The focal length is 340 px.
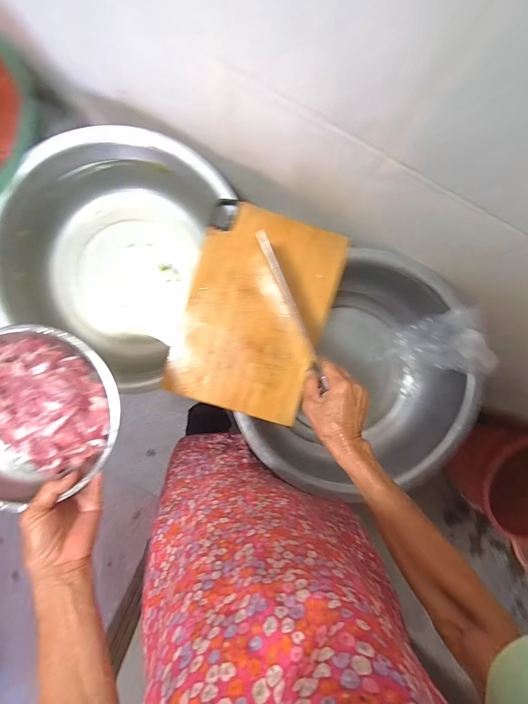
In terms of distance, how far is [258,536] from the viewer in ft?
1.052

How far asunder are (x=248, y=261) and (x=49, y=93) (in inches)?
19.87

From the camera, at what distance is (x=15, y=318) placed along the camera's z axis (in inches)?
22.74

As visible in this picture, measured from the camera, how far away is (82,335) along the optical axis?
639 mm

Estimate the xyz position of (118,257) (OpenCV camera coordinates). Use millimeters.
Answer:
(-275, -178, 634)

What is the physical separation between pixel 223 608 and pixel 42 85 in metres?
0.852

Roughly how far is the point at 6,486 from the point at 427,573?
47.8cm

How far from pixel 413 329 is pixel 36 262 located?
700 mm

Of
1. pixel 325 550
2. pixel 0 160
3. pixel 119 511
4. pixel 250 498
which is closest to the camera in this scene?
pixel 325 550

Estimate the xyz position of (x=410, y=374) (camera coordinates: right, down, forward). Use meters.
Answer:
(0.296, 0.046, 0.684)

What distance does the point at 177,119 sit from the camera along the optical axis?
55.5 centimetres

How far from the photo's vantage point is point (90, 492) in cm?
39.6

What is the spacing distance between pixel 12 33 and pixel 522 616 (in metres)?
2.159

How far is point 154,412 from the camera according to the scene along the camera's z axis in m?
1.211

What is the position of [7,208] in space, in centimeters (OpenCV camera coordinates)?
(-41.3, -23.1, 53.8)

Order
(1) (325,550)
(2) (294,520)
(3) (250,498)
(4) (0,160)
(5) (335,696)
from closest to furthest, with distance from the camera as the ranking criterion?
(5) (335,696) → (1) (325,550) → (2) (294,520) → (3) (250,498) → (4) (0,160)

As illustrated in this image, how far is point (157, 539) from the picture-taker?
436 mm

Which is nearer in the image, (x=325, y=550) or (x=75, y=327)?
(x=325, y=550)

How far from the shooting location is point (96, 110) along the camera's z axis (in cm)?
65.8

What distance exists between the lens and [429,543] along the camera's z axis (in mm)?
347

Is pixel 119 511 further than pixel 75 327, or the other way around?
pixel 119 511

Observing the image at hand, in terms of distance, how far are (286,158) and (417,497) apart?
123.1 centimetres

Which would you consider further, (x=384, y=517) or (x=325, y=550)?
(x=384, y=517)
